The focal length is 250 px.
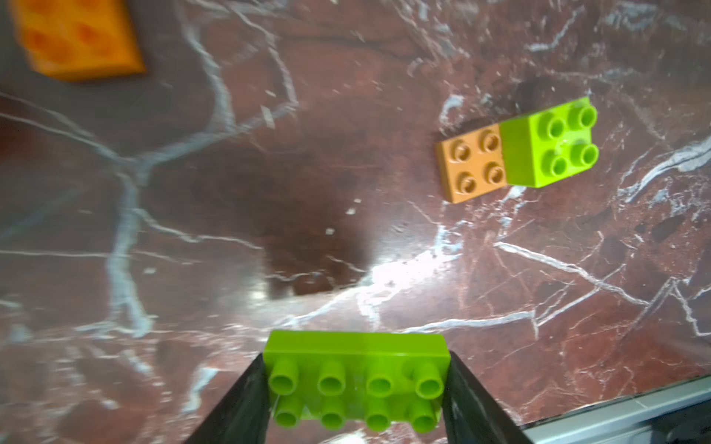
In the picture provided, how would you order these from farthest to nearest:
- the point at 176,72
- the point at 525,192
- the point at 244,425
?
the point at 525,192, the point at 176,72, the point at 244,425

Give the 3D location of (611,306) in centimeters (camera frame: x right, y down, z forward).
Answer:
(18.9, 5.9, 18.2)

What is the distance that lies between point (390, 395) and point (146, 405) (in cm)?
14.2

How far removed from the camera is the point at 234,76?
0.375 feet

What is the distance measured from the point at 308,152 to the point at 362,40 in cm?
5.7

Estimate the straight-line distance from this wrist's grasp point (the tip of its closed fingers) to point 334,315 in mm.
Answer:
52

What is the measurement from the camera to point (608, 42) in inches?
5.59

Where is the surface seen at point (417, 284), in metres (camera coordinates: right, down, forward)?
(0.038, 0.036, 0.151)

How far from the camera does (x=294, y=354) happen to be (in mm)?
83

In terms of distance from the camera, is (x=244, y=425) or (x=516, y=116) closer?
(x=244, y=425)

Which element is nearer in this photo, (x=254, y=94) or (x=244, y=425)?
(x=244, y=425)

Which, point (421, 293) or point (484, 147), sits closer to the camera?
point (484, 147)

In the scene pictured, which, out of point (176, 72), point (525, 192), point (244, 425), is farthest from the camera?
point (525, 192)

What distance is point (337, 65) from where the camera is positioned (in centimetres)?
12.1

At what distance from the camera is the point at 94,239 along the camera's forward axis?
11.7 centimetres

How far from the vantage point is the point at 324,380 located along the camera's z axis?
0.272 ft

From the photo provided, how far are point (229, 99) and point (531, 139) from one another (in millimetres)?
141

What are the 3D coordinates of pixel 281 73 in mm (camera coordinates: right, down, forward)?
(-34, -65, 117)

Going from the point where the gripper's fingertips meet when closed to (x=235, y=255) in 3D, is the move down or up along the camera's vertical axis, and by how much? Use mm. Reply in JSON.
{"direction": "up", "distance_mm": 34}

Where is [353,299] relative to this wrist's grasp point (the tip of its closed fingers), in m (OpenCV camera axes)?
(0.000, -0.008, 0.050)

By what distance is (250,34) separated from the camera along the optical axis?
0.112 m

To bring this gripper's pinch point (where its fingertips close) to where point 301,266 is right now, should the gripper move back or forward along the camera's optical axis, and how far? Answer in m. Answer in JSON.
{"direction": "forward", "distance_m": 0.041}

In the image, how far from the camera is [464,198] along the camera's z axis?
0.135 meters

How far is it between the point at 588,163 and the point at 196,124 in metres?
0.184

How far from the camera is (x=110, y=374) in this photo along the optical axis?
5.13 inches

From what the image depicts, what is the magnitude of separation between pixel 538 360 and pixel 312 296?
172 mm

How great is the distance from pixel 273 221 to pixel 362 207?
4.8cm
